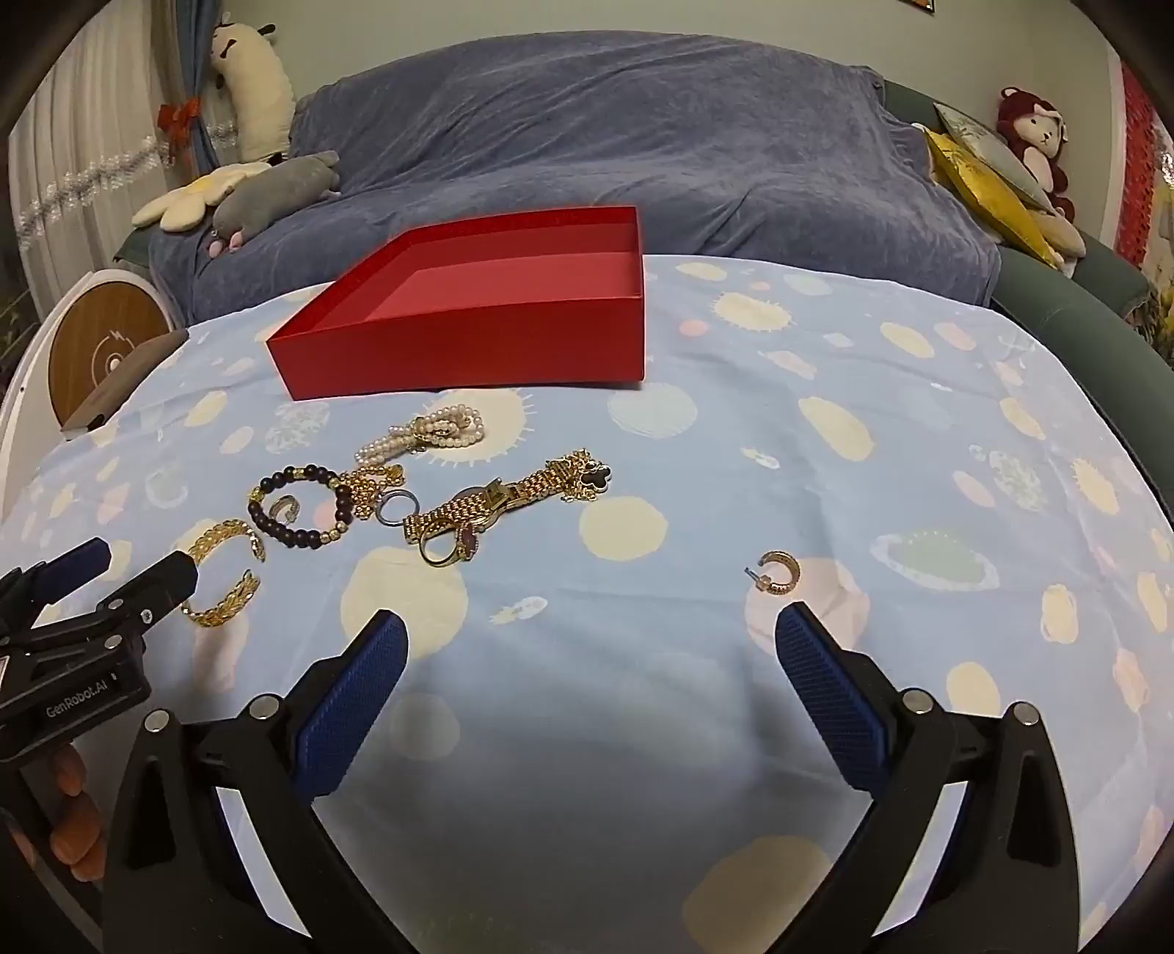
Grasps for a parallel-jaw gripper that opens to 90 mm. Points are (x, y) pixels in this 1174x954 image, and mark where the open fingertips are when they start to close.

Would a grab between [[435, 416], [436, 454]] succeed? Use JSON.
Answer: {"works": true}

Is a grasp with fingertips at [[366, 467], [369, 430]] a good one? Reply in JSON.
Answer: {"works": false, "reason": "slips"}

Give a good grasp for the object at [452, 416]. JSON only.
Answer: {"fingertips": [[412, 468], [422, 414]]}

